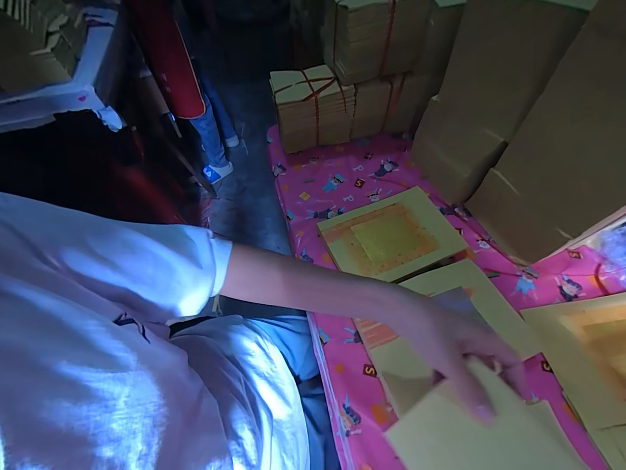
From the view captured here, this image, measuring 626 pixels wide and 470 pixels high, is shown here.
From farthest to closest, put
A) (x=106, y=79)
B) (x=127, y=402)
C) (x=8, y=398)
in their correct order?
(x=106, y=79) > (x=127, y=402) > (x=8, y=398)

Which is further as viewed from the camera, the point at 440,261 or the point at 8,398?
the point at 440,261

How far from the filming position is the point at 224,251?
318 millimetres

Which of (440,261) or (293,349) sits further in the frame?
(293,349)

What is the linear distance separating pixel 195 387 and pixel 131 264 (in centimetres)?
17.9

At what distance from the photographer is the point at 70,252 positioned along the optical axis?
21.2cm

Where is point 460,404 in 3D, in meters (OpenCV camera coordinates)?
(0.133, 0.153, 0.247)

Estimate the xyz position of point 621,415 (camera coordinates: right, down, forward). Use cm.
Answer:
(40.4, 23.6, 35.9)

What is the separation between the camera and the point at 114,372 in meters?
0.202

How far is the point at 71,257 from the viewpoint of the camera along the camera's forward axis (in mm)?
213

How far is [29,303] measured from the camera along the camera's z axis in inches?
7.03

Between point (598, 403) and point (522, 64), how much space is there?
47.6 centimetres

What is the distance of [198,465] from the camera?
0.864 ft

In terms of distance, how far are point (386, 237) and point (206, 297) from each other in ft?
1.049

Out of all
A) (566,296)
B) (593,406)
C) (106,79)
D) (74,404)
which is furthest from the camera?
(106,79)

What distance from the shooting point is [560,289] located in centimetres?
45.6

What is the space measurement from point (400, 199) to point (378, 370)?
313 millimetres

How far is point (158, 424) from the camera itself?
22.3cm

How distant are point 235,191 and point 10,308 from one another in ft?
4.782

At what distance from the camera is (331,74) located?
56.4cm

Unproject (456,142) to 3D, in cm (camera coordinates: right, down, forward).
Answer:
(27.1, -17.5, 51.8)

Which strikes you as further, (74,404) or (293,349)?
(293,349)

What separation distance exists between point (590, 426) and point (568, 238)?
0.245m
